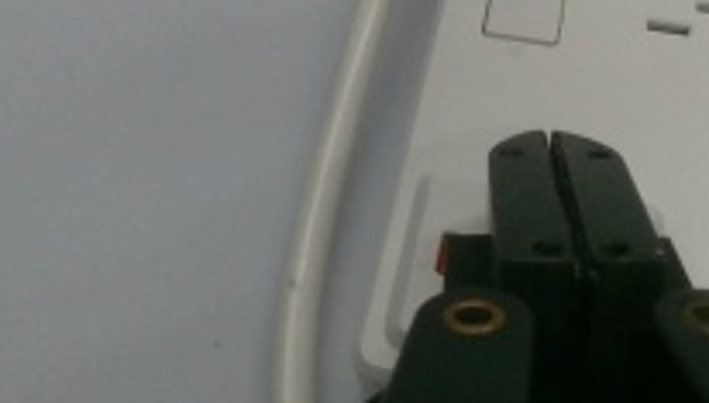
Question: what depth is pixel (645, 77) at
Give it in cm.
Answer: ~12.5 centimeters.

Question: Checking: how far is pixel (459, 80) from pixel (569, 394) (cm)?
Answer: ~6.6 centimeters.

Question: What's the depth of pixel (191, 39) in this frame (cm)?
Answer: ~17.0 centimeters.

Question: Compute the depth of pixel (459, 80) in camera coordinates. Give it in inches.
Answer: ~5.1 inches.

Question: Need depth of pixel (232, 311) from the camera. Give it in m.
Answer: ~0.141 meters.

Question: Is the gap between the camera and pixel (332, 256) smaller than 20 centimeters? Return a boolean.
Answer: True

